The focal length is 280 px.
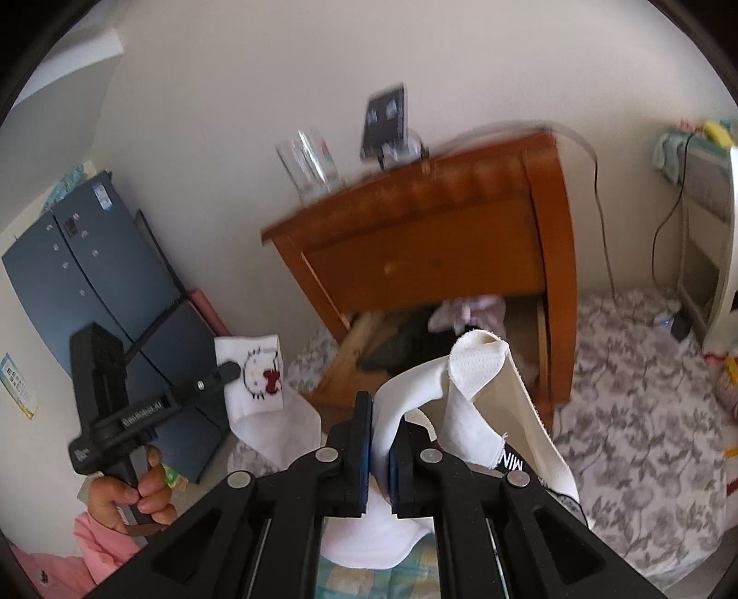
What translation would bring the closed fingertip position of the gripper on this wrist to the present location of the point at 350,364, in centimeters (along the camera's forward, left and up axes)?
(42.4, 4.6, -4.1)

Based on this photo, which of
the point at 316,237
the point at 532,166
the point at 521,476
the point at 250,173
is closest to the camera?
the point at 521,476

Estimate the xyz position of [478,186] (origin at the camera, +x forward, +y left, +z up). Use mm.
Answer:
(299, -127, 169)

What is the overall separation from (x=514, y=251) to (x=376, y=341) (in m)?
0.358

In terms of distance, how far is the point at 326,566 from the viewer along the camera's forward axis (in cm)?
25.3

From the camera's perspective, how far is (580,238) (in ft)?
1.869

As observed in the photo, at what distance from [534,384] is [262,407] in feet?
1.160

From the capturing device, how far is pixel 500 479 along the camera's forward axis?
70 millimetres

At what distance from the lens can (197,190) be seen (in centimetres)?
96.5

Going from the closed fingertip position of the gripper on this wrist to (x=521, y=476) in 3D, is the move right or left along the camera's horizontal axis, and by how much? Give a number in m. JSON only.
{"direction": "right", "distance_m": 0.042}

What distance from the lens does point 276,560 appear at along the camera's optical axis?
0.137ft

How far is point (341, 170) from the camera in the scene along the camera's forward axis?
0.737 metres

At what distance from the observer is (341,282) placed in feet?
1.666

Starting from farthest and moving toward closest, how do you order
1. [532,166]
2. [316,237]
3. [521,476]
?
[316,237] > [532,166] > [521,476]

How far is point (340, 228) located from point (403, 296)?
0.154 meters

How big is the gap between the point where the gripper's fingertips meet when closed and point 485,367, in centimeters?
5.5

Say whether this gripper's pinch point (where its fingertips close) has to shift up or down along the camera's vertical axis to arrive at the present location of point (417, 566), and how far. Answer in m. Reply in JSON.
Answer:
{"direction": "down", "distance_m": 0.275}

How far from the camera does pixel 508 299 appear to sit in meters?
0.527

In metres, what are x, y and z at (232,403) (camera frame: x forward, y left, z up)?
(0.221, 0.124, -0.070)

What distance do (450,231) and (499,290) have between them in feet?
0.384

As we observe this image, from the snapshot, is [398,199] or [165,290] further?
[165,290]

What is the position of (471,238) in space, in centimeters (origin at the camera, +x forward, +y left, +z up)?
(35.5, -13.2, 11.7)

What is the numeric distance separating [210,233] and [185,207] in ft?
0.679

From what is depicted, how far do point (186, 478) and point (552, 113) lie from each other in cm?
222.3

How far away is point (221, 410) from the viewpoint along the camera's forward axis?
1566 mm

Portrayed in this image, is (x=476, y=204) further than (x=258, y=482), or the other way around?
(x=476, y=204)
